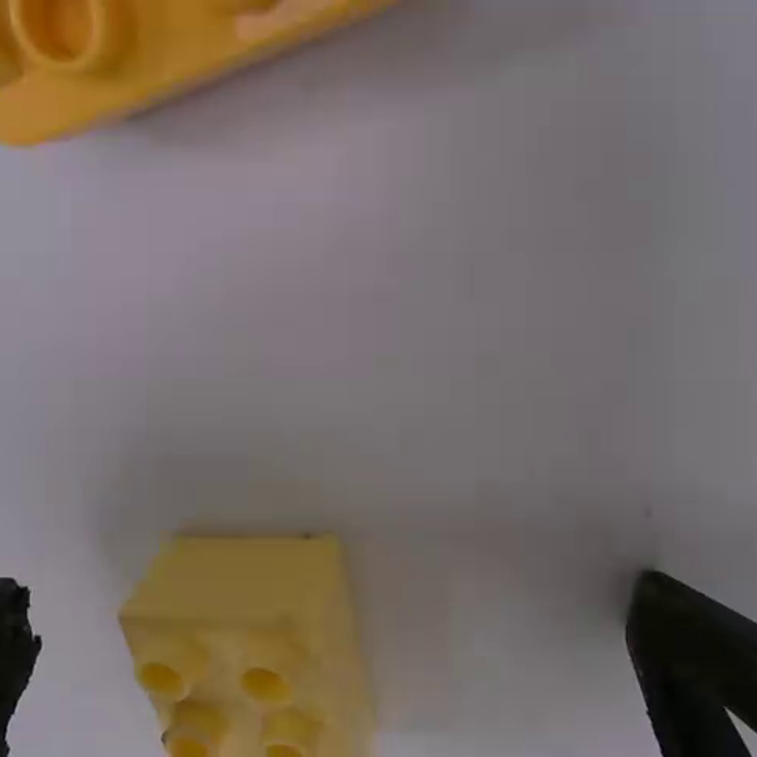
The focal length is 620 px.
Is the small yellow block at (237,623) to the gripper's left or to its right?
left
